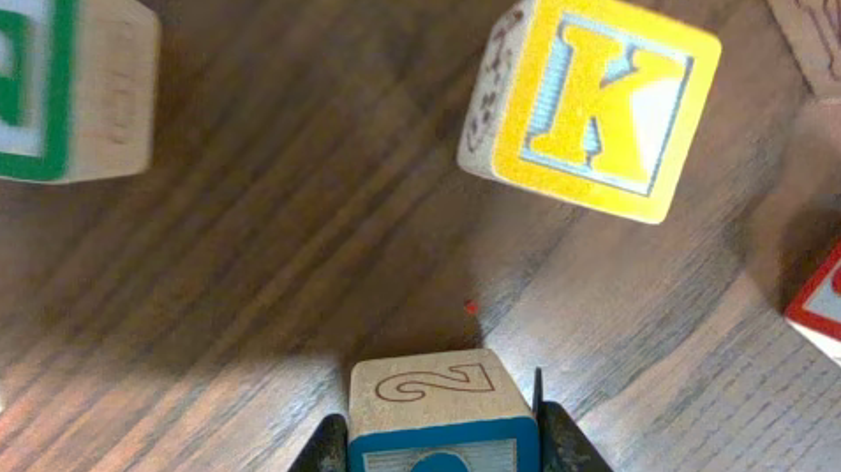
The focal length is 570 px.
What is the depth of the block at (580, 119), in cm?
8.4
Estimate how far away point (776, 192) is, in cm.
12.5
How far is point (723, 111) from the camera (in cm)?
12.0
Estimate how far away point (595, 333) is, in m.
0.125
